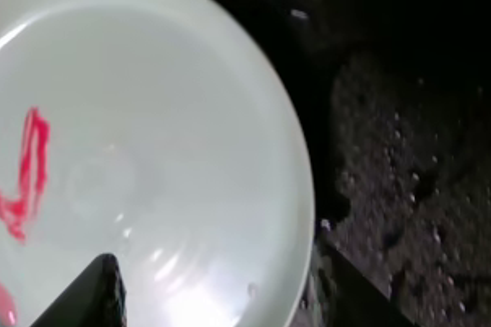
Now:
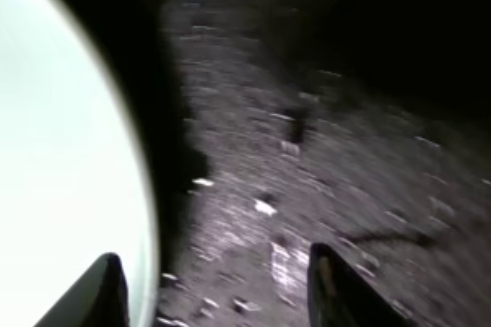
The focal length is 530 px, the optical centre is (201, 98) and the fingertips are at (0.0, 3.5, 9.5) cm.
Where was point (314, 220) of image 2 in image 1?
[430, 261]
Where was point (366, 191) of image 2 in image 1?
[475, 242]
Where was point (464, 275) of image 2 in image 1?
out of view
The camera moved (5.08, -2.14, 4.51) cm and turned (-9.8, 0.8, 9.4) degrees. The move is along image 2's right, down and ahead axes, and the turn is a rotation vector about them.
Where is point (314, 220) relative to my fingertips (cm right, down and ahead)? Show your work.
Same point in image 1: (430, 261)
Lens distortion: small
Corrected for the turn = (430, 261) rotated by (9.8, -0.8, -9.4) degrees = (430, 129)
Shift in x = 430 - 314 = 116 px
Pixels from centre = 430 - 201 = 229 px
Depth = (focal length × move right - pixels from centre × move ahead) / shift = (530 × 5.08 - 229 × 4.51) / 116 = (2692.4 - 1032.79) / 116 = 1659.61 / 116 = 14.3 cm
Right of the camera = (x - centre x) × depth / focal length = (314 - 201) × 14.3 / 530 = 3.0 cm
Down from the camera = (y - centre y) × depth / focal length = (220 - 98) × 14.3 / 530 = 3.3 cm
Offset = (right, down, depth) - fingertips = (3.0, 3.3, 14.3) - (0.0, 3.5, 9.5) = (3.0, -0.2, 4.8) cm
Is that point where the fingertips would close? no
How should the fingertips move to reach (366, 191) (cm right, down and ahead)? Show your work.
Same point in image 1: (475, 242)
Lens distortion: small
Corrected for the turn = (475, 242) rotated by (9.8, -0.8, -9.4) degrees = (471, 104)
Shift in x = 471 - 366 = 105 px
Pixels from centre = 471 - 201 = 270 px
Depth = (focal length × move right - pixels from centre × move ahead) / shift = (530 × 5.08 - 270 × 4.51) / 105 = (2692.4 - 1217.7) / 105 = 1474.7 / 105 = 14.0 cm
Right of the camera = (x - centre x) × depth / focal length = (366 - 201) × 14.0 / 530 = 4.4 cm
Down from the camera = (y - centre y) × depth / focal length = (191 - 98) × 14.0 / 530 = 2.5 cm
Offset = (right, down, depth) - fingertips = (4.4, 2.5, 14.0) - (0.0, 3.5, 9.5) = (4.4, -1.0, 4.5) cm
Is that point where the fingertips would close? no
